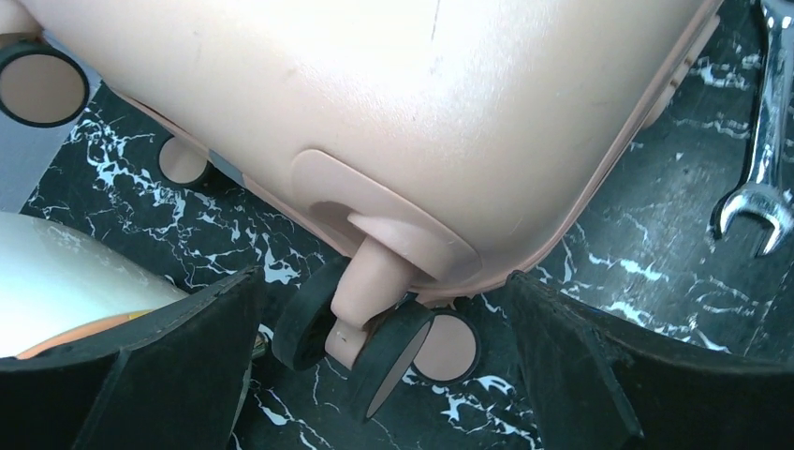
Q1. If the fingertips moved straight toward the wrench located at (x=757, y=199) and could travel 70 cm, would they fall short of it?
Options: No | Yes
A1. No

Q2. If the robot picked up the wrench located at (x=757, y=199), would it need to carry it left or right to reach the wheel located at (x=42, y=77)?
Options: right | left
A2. left

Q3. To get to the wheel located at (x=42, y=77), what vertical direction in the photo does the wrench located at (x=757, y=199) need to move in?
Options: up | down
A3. up

